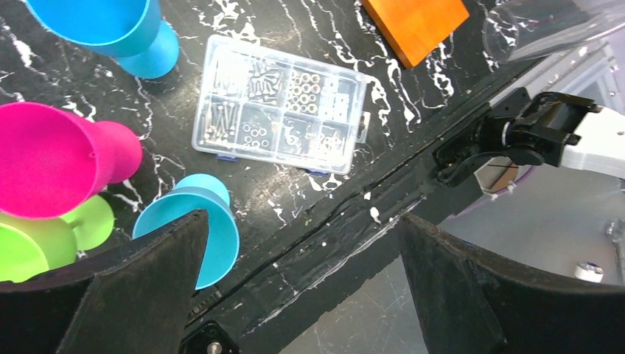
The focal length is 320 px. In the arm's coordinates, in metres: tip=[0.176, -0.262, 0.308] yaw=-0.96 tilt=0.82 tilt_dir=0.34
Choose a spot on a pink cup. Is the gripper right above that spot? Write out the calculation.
Pink cup: at (68, 155)
Where the gripper would land: (244, 172)
Error right in the picture ~ -0.178 m
Error up in the picture ~ 0.025 m
Picture right, in the arm's axes = (cos(yaw), sin(yaw)) = (cos(-0.96), sin(-0.96)) = (0.574, -0.819)
Picture up, in the arm's axes = (-sin(yaw), cos(yaw)) = (0.819, 0.574)
Move = error right * picture right + error up * picture up = -0.178 * (0.574, -0.819) + 0.025 * (0.819, 0.574) = (-0.082, 0.160) m
Target = tip + move = (0.176, -0.262) + (-0.082, 0.160) = (0.094, -0.102) m
Distance to move = sqrt((-0.082)**2 + 0.160**2) = 0.180 m
Lined up (within 0.02 m)? 0.180 >= 0.02, so no
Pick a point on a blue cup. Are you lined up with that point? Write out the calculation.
Blue cup: at (200, 192)
Where the gripper would land: (244, 172)
Error right in the picture ~ -0.050 m
Error up in the picture ~ -0.005 m
Picture right, in the arm's axes = (cos(yaw), sin(yaw)) = (cos(-0.96), sin(-0.96)) = (0.574, -0.819)
Picture up, in the arm's axes = (-sin(yaw), cos(yaw)) = (0.819, 0.574)
Move = error right * picture right + error up * picture up = -0.050 * (0.574, -0.819) + (-0.005) * (0.819, 0.574) = (-0.033, 0.038) m
Target = tip + move = (0.176, -0.262) + (-0.033, 0.038) = (0.143, -0.224) m
Distance to move = sqrt((-0.033)**2 + 0.038**2) = 0.050 m
Lined up (within 0.02 m)? 0.050 >= 0.02, so no
